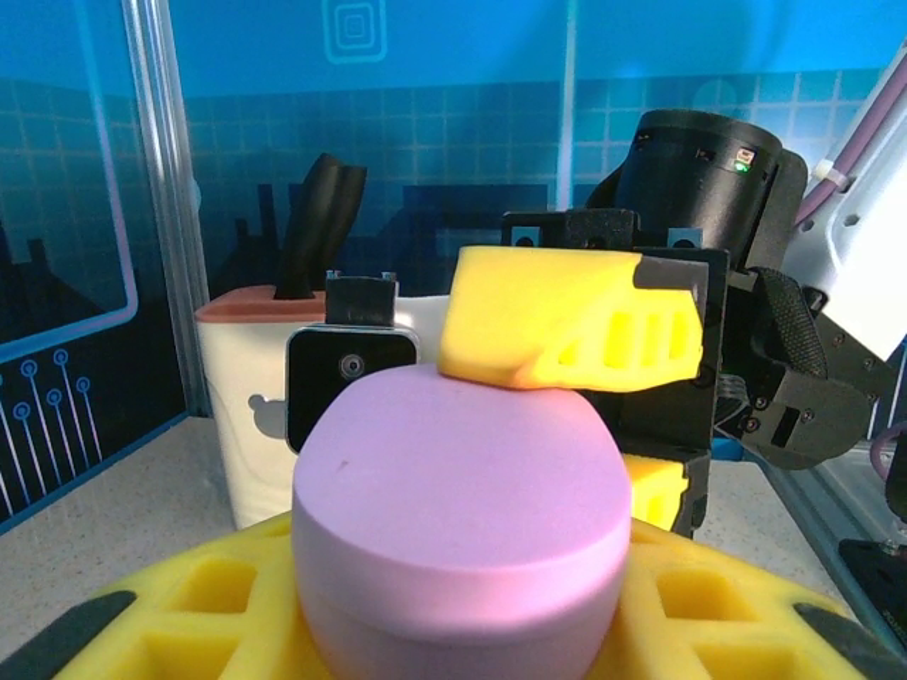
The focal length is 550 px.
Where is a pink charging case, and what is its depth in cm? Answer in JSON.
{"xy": [461, 509], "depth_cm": 5.7}
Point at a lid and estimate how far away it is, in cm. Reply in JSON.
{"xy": [244, 305], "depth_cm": 46.8}
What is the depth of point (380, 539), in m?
0.053
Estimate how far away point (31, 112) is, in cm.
54.6
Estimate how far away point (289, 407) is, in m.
0.173
